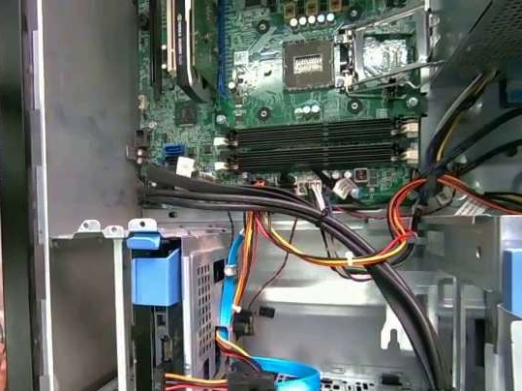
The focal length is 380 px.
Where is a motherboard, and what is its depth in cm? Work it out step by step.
Location: (269, 92)
Opposite edges: (138, 96), (423, 102)
Apparent size = sqrt((423 - 138)^2 + (102 - 96)^2) = 285 px
Physical size: about 24.5 cm
Depth = focal length * physical size / apparent size = 380 * 24.5 / 285 = 32.7 cm
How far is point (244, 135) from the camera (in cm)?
33.1
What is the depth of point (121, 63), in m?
0.340
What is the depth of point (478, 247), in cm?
18.7
